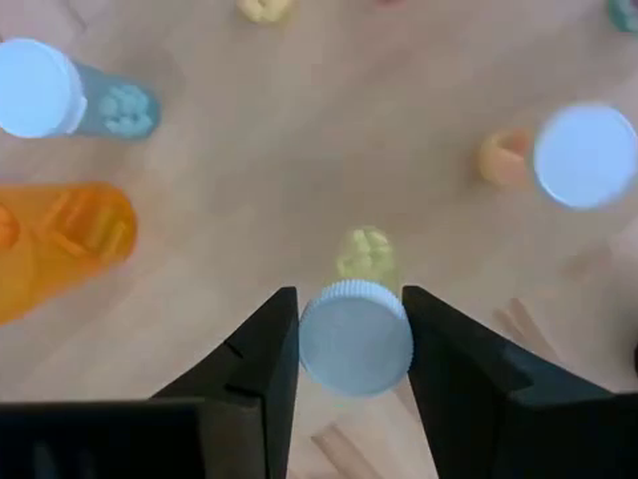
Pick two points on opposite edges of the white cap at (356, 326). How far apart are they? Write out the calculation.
Actual span ≈ 2.5 cm
Edges: (356, 280), (356, 395)
Span in pixels = 395 - 280 = 115 px
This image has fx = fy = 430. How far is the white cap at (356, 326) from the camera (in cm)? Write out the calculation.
Depth = focal length × actual span / span in pixels = 430 × 2.5 / 115 = 9.3 cm
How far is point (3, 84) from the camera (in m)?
0.121
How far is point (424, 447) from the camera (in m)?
0.354
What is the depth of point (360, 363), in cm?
9.4
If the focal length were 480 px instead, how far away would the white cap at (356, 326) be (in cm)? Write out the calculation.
Depth = focal length × actual span / span in pixels = 480 × 2.5 / 115 = 10.4 cm
